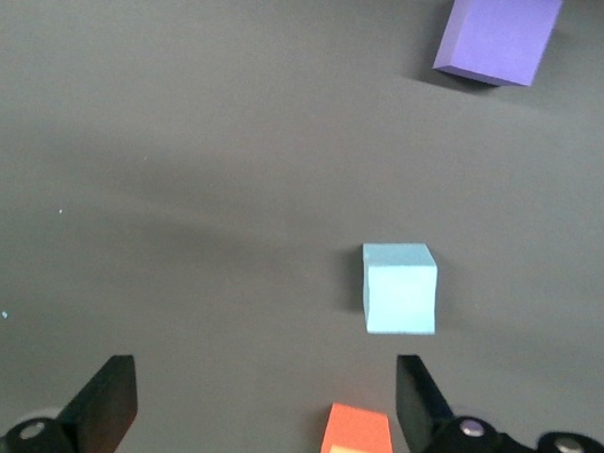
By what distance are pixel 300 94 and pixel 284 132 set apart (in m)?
0.037

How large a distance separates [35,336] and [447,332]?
0.455m

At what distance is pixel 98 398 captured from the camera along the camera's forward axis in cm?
12.3

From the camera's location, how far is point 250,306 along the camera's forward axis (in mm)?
465

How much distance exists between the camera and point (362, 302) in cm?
45.4

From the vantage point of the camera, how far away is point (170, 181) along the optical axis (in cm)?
43.3

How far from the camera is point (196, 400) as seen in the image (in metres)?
0.504

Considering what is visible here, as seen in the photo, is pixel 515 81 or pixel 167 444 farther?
pixel 167 444

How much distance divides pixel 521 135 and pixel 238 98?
25.6cm

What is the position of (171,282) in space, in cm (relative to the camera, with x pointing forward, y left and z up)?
(46.5, 13.7, -5.9)

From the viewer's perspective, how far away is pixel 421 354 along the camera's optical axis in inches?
18.31

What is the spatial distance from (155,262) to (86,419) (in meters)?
0.357

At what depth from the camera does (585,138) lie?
39.1 cm

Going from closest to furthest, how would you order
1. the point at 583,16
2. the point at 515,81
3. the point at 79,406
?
the point at 79,406
the point at 515,81
the point at 583,16

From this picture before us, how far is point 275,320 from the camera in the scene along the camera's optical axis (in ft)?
1.533

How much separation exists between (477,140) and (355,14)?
154 millimetres

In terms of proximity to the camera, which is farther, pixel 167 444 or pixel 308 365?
pixel 167 444

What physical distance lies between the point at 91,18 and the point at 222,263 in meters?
0.262

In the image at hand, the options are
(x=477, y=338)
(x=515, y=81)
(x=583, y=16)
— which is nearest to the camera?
(x=515, y=81)

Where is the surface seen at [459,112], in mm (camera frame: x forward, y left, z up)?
(393, -139, 101)

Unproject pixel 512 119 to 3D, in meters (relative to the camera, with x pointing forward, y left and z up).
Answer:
(0.391, -0.185, 0.094)

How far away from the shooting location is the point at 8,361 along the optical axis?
51.3cm

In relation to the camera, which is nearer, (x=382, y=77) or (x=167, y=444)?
(x=382, y=77)
